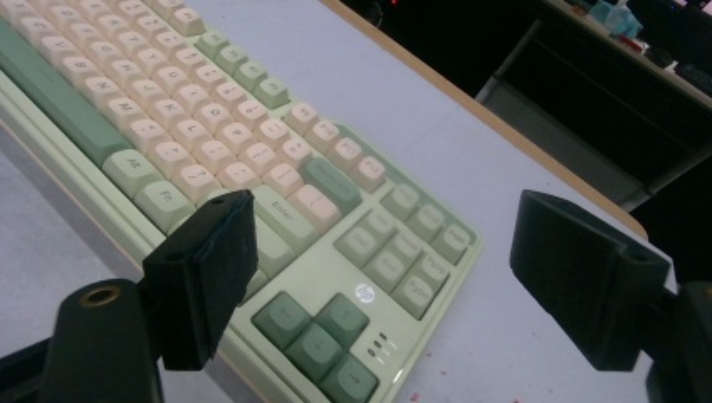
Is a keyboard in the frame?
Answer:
yes
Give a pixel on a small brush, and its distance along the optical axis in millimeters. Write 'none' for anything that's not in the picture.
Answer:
none
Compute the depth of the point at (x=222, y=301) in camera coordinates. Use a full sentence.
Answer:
The camera is separated from the point at (x=222, y=301) by 77 millimeters.
